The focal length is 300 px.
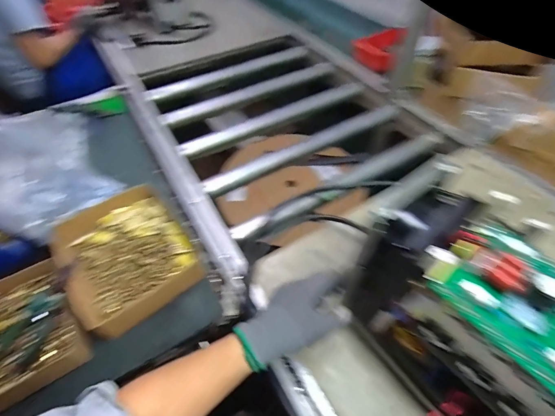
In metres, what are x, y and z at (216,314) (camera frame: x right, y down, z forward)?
(-0.093, 0.160, 0.450)

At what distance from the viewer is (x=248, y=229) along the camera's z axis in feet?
1.996

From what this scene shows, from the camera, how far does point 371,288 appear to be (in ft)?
1.286

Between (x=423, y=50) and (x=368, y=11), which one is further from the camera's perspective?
(x=368, y=11)

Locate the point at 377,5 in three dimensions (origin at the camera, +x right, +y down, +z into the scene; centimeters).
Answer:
(52.2, -106.1, 156.2)

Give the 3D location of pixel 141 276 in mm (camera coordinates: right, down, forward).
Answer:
(-217, 109, 475)

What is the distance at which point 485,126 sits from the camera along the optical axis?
0.656m

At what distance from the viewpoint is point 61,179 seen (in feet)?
1.765

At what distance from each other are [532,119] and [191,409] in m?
0.770

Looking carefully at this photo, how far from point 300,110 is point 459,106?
0.408m

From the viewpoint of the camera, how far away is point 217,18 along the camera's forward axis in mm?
1193

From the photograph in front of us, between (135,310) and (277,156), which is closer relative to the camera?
(135,310)

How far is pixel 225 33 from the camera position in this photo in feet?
3.977

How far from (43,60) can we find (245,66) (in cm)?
68.9

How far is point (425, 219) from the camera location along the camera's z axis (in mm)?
324

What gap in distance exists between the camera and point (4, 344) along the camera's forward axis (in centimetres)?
40.4

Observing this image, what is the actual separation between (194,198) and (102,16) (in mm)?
1057

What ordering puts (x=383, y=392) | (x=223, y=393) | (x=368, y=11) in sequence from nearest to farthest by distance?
(x=223, y=393), (x=383, y=392), (x=368, y=11)

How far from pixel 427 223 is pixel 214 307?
32.0 centimetres

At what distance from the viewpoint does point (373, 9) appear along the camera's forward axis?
157.0 cm

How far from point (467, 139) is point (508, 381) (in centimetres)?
57.1

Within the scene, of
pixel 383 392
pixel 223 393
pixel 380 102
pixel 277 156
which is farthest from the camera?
pixel 380 102

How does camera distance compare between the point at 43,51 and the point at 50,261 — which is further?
the point at 43,51
